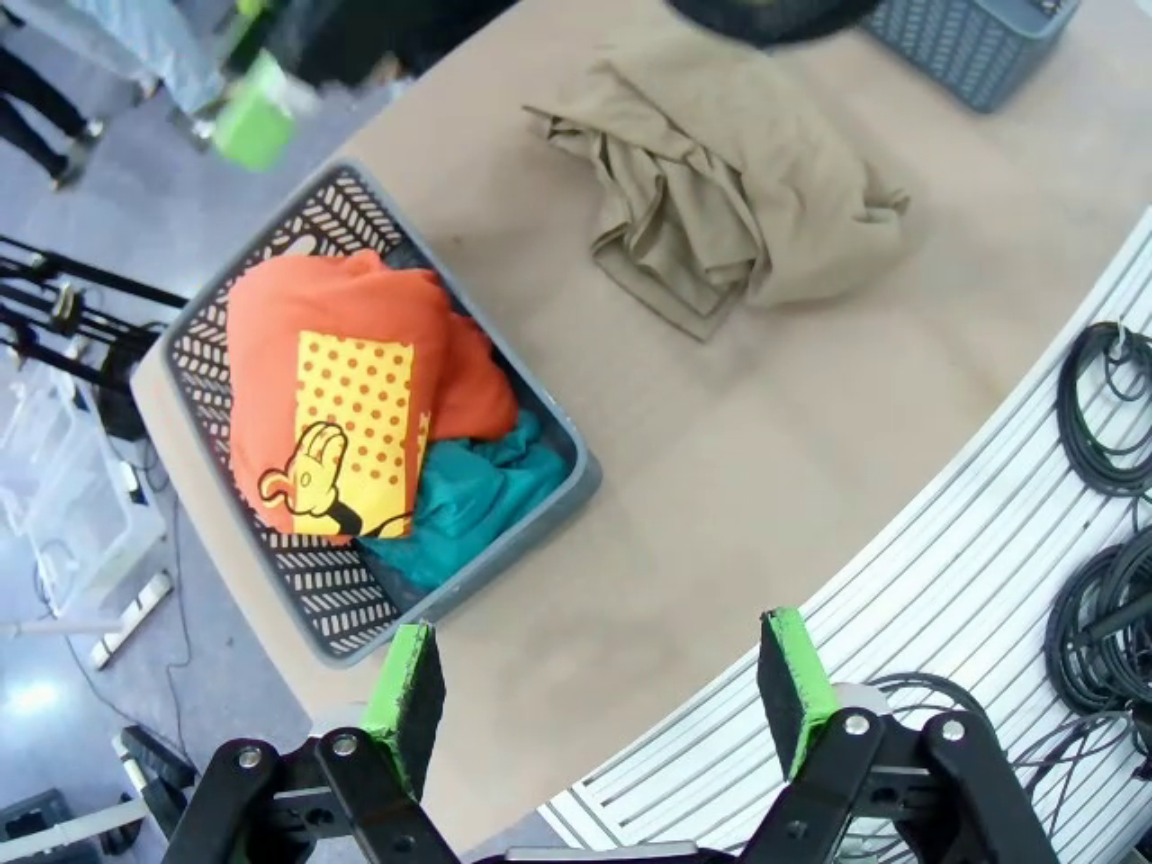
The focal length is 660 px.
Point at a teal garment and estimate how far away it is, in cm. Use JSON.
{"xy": [477, 512], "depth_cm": 44.4}
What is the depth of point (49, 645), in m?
1.667
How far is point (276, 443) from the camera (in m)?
0.390
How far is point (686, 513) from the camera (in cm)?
47.3
